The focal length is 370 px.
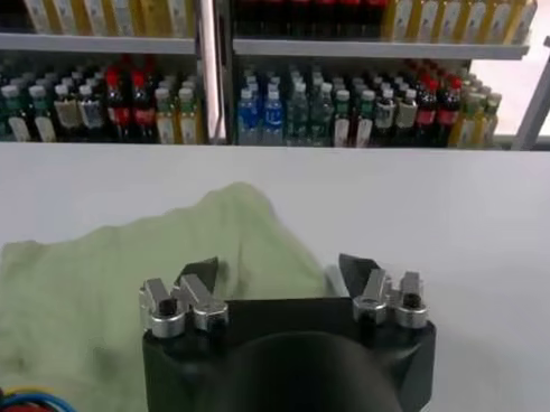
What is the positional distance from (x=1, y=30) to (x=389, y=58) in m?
1.177

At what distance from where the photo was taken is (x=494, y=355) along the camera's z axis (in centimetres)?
17.3

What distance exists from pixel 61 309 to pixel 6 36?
3.691 ft

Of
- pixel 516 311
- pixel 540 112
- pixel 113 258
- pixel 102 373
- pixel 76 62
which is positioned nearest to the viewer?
pixel 102 373

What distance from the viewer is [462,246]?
23.6 centimetres

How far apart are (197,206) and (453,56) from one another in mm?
1109

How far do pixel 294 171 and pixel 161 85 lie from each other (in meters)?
1.008

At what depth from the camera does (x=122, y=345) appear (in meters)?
0.176

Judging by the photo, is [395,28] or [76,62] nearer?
[395,28]

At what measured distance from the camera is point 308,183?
0.294 m

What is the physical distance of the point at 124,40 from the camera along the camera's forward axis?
102.8cm

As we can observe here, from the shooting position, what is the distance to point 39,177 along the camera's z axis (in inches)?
11.55

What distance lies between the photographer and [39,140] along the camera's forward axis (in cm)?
118.1

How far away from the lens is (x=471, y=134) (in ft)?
4.006

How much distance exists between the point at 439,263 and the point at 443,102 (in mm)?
1110

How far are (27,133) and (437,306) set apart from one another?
1.300 m

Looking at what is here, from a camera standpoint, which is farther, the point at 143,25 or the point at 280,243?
the point at 143,25

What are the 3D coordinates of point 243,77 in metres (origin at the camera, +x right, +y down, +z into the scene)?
(-0.107, -0.443, 1.295)

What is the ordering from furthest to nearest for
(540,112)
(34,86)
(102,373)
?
1. (34,86)
2. (540,112)
3. (102,373)

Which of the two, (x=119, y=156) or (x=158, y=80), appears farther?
(x=158, y=80)

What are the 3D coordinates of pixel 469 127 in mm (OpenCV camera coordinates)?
(649, -262, 1205)

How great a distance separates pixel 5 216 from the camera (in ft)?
0.831

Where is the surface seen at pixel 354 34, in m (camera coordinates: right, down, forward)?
(0.235, -0.505, 1.084)
